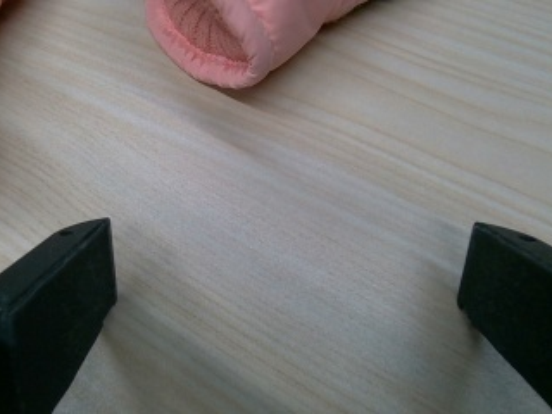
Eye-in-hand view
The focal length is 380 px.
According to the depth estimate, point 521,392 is 0.093 meters from the camera.
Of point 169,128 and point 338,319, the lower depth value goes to point 338,319.
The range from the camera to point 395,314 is 0.099 meters.
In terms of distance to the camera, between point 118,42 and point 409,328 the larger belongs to point 118,42.
